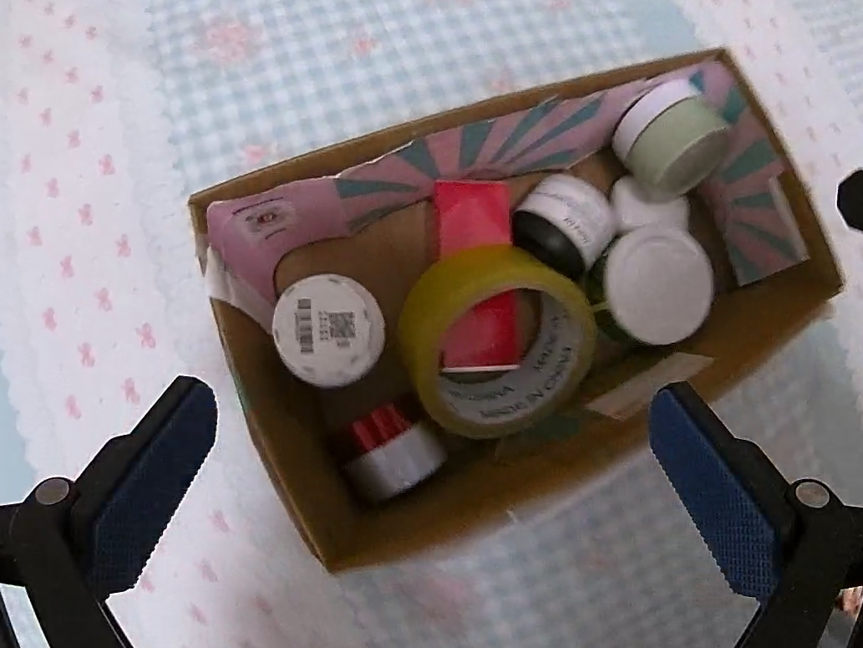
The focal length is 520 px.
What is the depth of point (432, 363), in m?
0.224
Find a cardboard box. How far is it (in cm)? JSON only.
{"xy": [549, 471], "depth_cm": 19.5}
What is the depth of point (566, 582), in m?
0.245
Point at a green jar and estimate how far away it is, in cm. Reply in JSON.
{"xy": [673, 140], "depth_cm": 25.9}
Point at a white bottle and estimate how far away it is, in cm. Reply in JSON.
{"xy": [328, 330], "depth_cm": 19.6}
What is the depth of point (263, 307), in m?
0.226
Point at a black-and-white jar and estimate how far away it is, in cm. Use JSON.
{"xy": [560, 224], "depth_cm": 26.0}
